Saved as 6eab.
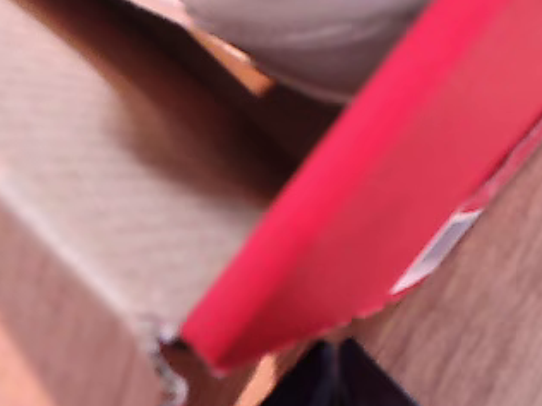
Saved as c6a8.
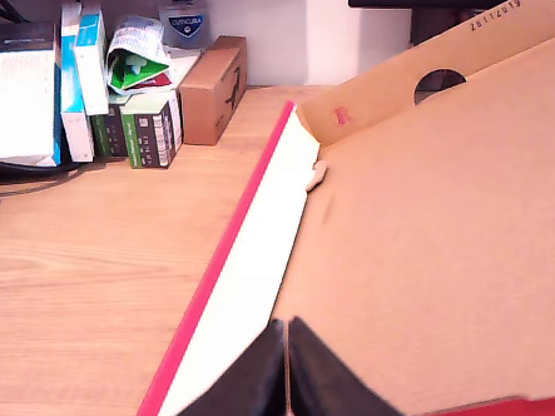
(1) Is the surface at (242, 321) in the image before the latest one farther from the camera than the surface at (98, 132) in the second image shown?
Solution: no
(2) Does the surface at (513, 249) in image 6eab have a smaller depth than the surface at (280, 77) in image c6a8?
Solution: yes
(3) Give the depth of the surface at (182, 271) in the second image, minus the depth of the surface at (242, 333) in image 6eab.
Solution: 26.6 centimeters
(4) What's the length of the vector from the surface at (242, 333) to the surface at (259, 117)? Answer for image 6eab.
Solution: 11.9 centimeters
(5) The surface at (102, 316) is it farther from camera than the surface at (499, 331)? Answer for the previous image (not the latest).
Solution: no
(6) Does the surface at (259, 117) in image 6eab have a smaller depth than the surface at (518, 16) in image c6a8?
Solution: yes
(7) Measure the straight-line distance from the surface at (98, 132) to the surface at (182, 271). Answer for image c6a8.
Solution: 17.0 centimeters
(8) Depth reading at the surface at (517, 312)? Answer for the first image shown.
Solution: 17.5 centimeters
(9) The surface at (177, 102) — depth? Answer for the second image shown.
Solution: 47.9 centimeters
